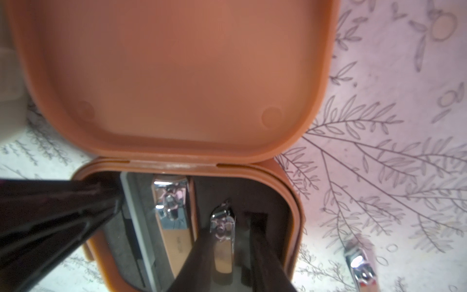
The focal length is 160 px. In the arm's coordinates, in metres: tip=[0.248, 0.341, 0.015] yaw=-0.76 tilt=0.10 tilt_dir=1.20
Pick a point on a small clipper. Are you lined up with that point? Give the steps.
Small clipper: at (222, 227)
Spot straight below the gripper: (231, 237)
Offset right in the picture ≈ -0.005 m
Offset up in the picture ≈ 0.014 m
Picture right, in the arm's axes = (cos(yaw), sin(yaw)) = (cos(-0.76), sin(-0.76)) = (0.725, -0.689)
Picture up, in the arm's axes = (-sin(yaw), cos(yaw)) = (0.689, 0.725)
Move = offset right × picture right + offset up × picture up = -0.005 × (0.725, -0.689) + 0.014 × (0.689, 0.725) = (0.006, 0.014) m
Target = tip + move = (0.248, 0.341) + (0.006, 0.014) = (0.254, 0.355) m
Length of the move = √(0.006² + 0.014²) = 0.015 m
Lined up (within 0.02 m)? 0.015 < 0.02, so yes
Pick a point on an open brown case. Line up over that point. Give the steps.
Open brown case: at (294, 214)
Spot straight below the gripper: (231, 237)
Offset right in the picture ≈ 0.028 m
Offset up in the picture ≈ 0.029 m
Picture right, in the arm's axes = (cos(yaw), sin(yaw)) = (cos(-0.76), sin(-0.76)) = (0.725, -0.689)
Picture up, in the arm's axes = (-sin(yaw), cos(yaw)) = (0.689, 0.725)
Move = offset right × picture right + offset up × picture up = 0.028 × (0.725, -0.689) + 0.029 × (0.689, 0.725) = (0.040, 0.002) m
Target = tip + move = (0.248, 0.341) + (0.040, 0.002) = (0.288, 0.343) m
Length of the move = √(0.040² + 0.002²) = 0.040 m
Lined up before the move (within 0.02 m)? 0.040 ≥ 0.02, so no
